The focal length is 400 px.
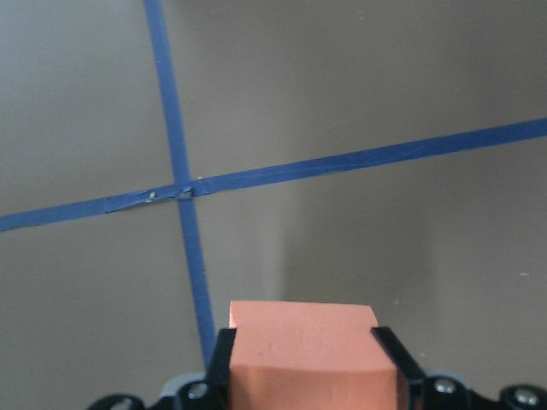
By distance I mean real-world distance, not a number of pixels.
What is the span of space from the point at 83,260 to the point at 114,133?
0.080 m

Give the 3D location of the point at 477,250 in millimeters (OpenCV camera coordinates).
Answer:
(114, 25, 223)

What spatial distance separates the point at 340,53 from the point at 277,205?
0.095 metres

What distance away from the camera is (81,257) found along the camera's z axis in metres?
0.243

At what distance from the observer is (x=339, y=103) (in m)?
0.229

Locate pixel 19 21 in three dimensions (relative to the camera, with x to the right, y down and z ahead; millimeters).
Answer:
(-160, -116, 246)

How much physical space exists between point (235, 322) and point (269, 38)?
16.4 centimetres

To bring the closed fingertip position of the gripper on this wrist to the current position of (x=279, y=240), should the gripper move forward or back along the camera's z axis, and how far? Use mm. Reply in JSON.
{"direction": "forward", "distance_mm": 72}

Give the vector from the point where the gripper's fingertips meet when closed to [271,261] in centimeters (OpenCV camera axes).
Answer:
(-1.4, -2.5, 7.2)

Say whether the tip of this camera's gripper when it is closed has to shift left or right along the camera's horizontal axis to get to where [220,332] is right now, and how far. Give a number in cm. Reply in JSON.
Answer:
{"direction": "left", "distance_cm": 3.3}

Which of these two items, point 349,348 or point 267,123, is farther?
point 267,123

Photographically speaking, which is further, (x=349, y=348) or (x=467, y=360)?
(x=467, y=360)

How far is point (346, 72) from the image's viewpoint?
0.750 ft

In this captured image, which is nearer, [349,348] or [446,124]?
[349,348]

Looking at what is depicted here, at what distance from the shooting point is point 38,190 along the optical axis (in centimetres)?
24.5

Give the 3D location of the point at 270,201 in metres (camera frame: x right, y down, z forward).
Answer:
(-0.002, -0.003, 0.233)

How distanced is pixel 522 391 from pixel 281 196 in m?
0.153

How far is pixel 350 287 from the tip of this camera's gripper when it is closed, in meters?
0.076

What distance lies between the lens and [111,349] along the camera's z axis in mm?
241

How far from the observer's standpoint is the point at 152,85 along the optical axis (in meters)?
0.239

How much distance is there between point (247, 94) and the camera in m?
0.234

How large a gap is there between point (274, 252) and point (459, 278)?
0.347 ft

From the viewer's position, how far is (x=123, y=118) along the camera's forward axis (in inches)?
9.46

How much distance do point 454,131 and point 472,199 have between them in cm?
3.9

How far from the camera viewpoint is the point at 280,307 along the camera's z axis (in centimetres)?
17.3
